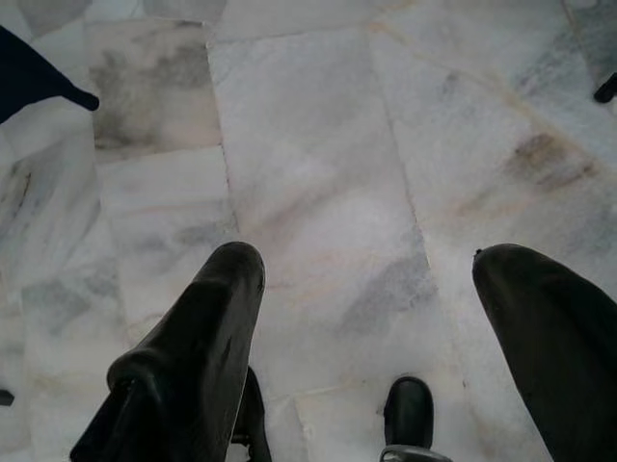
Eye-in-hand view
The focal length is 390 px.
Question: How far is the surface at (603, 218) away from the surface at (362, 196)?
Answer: 37.7 cm

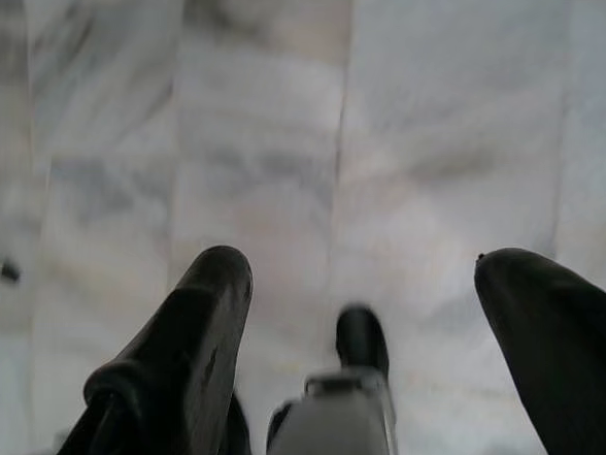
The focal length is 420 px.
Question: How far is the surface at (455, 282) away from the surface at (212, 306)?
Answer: 60.8 cm

